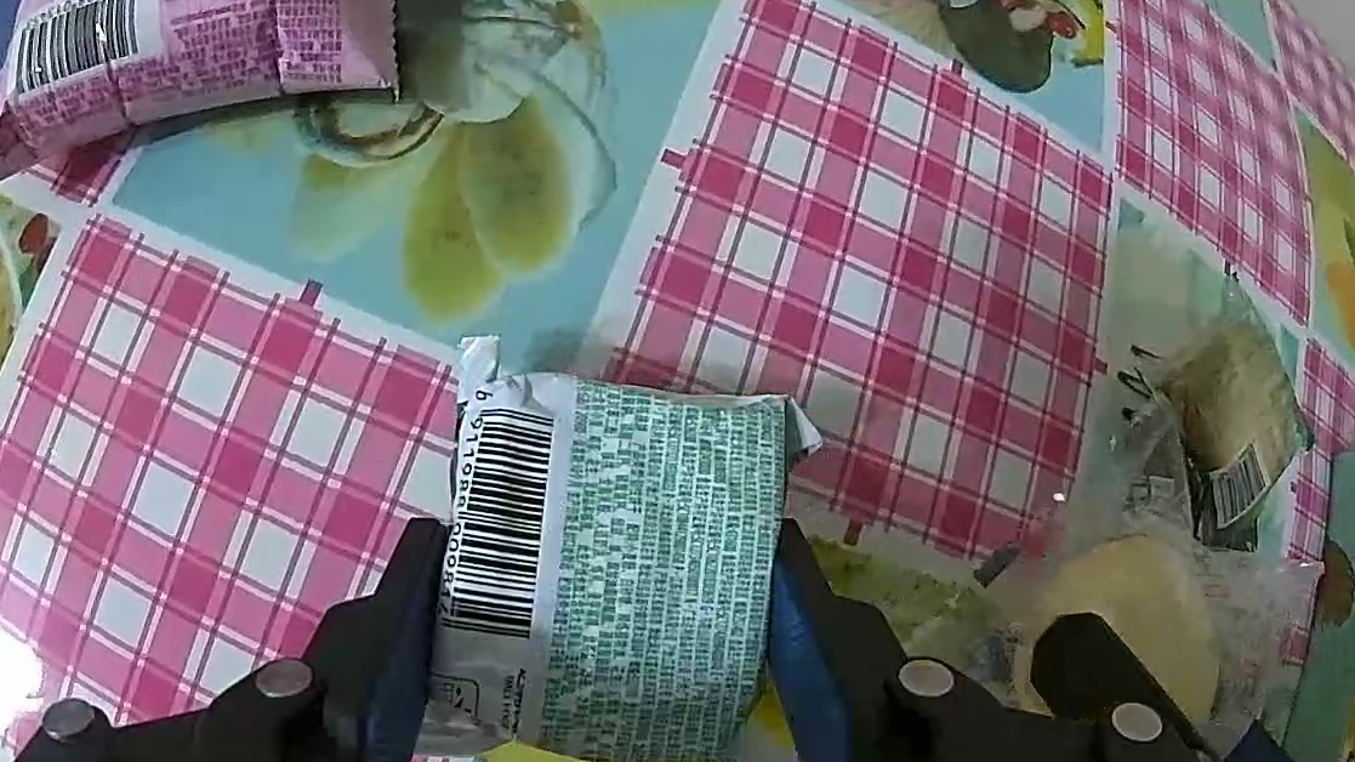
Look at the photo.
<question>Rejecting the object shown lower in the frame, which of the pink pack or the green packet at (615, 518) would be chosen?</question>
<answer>the pink pack</answer>
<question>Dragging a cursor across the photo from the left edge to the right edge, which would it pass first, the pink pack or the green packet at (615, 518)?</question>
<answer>the pink pack</answer>
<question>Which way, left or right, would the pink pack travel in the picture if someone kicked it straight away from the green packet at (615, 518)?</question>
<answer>left</answer>
